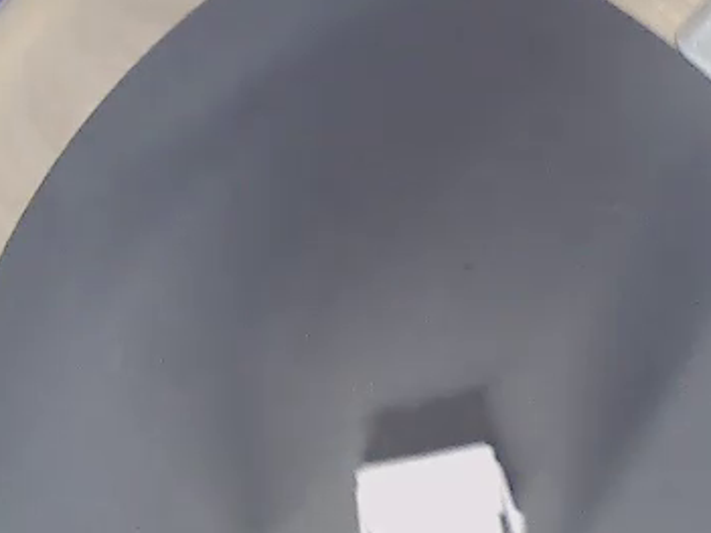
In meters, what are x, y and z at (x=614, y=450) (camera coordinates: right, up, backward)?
(0.051, -0.036, -0.101)

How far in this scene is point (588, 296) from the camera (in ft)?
0.358

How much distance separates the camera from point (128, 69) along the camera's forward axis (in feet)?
0.450

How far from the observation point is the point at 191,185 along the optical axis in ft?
0.405

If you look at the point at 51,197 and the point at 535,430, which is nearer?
the point at 535,430

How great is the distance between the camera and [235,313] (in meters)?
0.115

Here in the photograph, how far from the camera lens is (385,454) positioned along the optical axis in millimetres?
106

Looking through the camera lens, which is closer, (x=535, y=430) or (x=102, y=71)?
(x=535, y=430)

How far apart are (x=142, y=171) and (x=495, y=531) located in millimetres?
112

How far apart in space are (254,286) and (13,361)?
0.259 ft

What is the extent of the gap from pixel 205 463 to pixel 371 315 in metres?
0.046

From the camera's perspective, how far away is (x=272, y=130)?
12.5 cm

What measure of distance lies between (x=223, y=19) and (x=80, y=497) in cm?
13.1

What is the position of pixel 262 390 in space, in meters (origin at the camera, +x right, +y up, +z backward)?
(-0.019, -0.024, -0.111)

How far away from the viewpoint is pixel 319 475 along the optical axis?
10.6 centimetres

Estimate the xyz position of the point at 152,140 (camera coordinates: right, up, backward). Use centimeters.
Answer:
(-5.3, 3.4, -12.8)

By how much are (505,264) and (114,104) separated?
11.5cm

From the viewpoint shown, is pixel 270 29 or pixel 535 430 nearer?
pixel 535 430

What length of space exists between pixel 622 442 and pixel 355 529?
0.185 ft

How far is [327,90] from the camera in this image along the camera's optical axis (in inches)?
4.96

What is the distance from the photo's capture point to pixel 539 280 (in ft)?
0.364
